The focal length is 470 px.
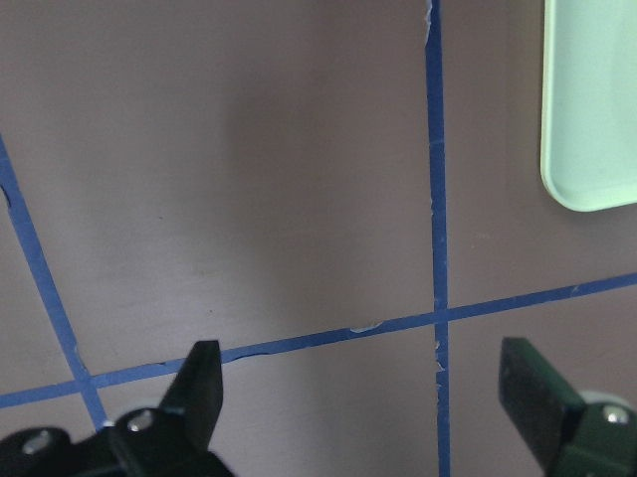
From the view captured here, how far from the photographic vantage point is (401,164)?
0.918 ft

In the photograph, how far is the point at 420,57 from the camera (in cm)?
26.0

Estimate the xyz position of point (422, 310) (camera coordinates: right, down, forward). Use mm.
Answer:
(66, 51, 319)

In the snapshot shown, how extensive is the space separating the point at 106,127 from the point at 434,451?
1.074 feet

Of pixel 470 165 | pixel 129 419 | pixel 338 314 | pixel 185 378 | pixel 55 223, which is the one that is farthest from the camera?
pixel 338 314

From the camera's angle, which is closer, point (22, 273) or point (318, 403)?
point (22, 273)

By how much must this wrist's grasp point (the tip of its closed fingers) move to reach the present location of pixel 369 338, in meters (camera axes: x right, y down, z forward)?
(0.018, 0.031, 0.161)

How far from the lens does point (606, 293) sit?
0.338 meters

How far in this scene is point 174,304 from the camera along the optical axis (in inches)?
11.41

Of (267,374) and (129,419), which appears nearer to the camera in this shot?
(129,419)

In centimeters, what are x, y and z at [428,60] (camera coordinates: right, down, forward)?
(5.7, -9.9, 26.1)

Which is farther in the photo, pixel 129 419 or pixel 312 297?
pixel 312 297

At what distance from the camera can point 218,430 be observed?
1.077ft

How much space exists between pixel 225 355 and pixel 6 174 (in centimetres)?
16.4

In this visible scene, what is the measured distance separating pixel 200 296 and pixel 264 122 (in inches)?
4.51

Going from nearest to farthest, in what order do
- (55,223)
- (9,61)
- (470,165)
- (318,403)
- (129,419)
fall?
(129,419) → (9,61) → (55,223) → (470,165) → (318,403)

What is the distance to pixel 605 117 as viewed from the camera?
287 millimetres

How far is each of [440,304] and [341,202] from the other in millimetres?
103

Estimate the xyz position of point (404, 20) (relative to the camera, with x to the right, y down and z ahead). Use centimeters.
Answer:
(4.2, -11.8, 25.2)

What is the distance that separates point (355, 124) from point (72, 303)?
0.200m

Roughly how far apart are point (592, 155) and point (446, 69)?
11.4 cm

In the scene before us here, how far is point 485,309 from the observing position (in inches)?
12.86

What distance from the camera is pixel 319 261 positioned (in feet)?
0.966

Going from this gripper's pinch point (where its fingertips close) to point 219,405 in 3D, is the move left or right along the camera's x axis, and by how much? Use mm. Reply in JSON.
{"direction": "left", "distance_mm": 44}

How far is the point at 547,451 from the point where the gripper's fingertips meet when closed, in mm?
65

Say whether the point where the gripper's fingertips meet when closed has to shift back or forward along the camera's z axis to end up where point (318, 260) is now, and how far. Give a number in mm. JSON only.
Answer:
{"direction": "forward", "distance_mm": 135}

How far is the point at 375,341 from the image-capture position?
0.321m
